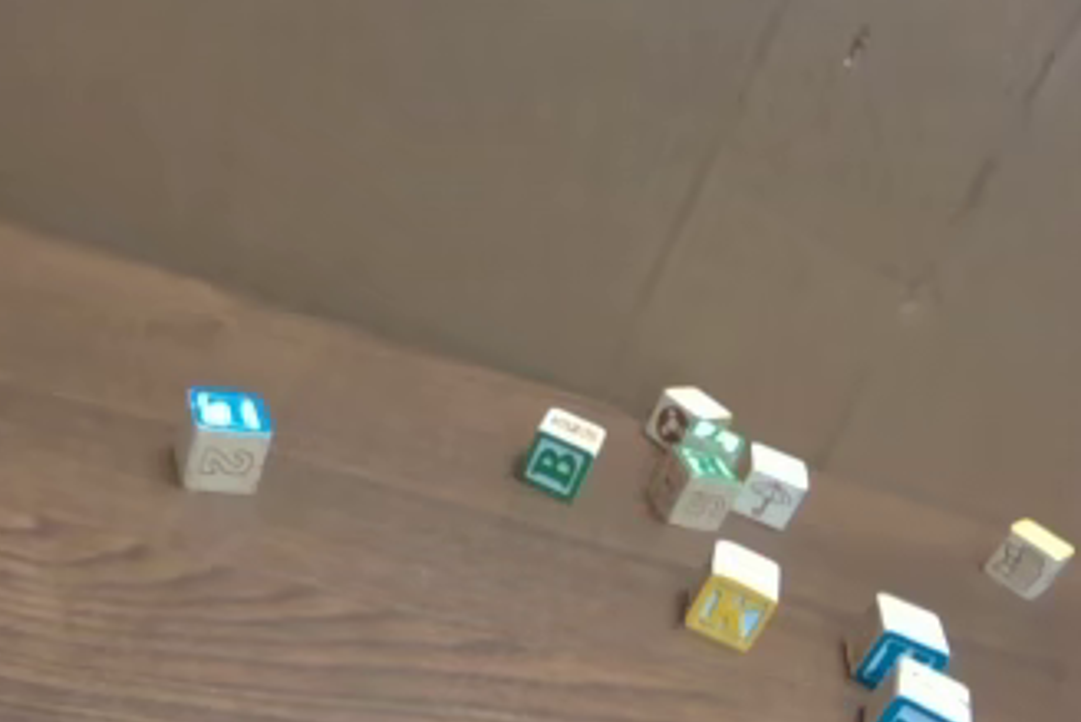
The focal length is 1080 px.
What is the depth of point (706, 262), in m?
0.603
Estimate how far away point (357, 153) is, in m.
0.581
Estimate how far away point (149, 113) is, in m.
0.576
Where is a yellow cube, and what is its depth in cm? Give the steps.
Location: (739, 595)
Opposite edges: (718, 642), (754, 553)
Apparent span = √((754 − 718)² + (642 − 553)²) = 96 px
True span ≈ 4.1 cm
Depth = focal length × true span ÷ apparent span = 1080 × 4.1 ÷ 96 = 46.1 cm
